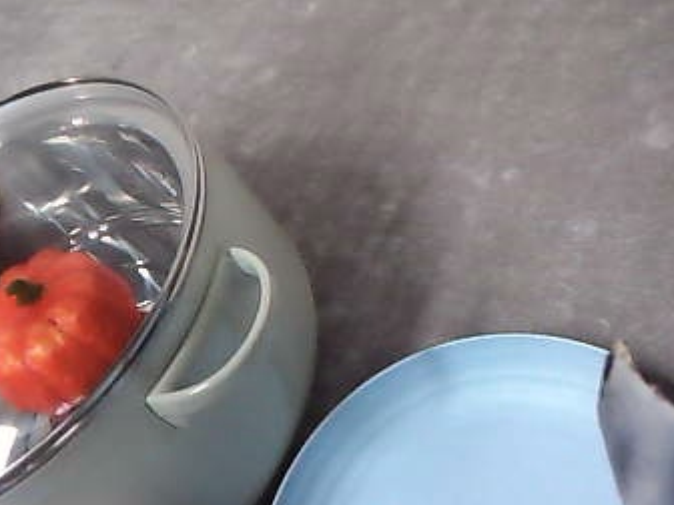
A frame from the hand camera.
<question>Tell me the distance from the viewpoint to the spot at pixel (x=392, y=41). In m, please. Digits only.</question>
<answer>0.590</answer>
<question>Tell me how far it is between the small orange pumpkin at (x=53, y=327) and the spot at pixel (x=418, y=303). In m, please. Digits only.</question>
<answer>0.179</answer>
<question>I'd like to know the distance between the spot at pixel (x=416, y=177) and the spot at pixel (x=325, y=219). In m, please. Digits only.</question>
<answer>0.057</answer>
